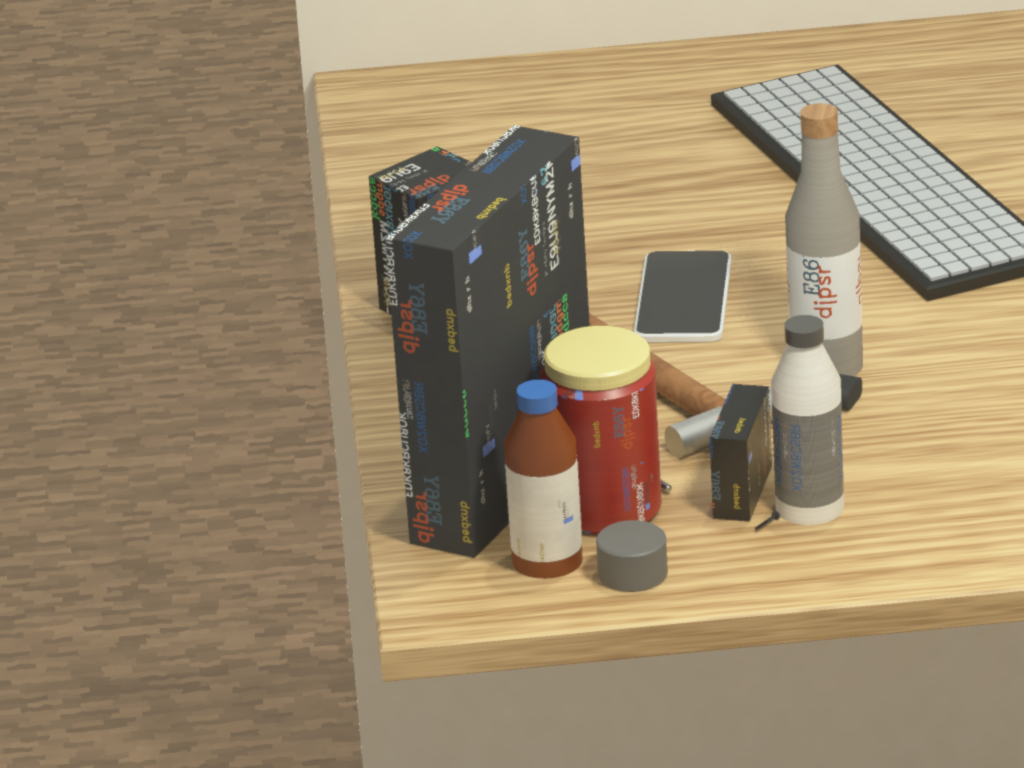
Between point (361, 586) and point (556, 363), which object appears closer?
point (556, 363)

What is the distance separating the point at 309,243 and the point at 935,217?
6.886 ft

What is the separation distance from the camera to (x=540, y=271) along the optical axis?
369.1cm

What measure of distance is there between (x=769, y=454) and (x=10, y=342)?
2.309 m

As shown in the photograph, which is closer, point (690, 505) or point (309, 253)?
point (690, 505)

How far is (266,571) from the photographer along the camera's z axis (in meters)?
5.398

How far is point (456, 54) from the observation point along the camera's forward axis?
4.477 m

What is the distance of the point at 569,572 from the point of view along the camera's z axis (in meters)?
3.652

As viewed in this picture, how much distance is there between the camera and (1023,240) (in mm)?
4055

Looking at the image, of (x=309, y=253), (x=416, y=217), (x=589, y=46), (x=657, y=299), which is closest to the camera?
(x=416, y=217)

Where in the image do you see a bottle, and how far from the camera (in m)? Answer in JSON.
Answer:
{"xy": [542, 486], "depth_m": 3.609}

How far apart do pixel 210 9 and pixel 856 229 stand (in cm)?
303.0

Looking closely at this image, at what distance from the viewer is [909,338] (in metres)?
3.950

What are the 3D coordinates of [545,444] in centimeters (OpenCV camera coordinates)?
(2.5, 4.6, 359.8)

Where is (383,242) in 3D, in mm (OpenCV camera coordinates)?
(-108, -119, 4007)

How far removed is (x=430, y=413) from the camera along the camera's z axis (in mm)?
3634

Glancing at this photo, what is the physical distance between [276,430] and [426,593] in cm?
205.6

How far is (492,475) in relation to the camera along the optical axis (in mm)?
3681
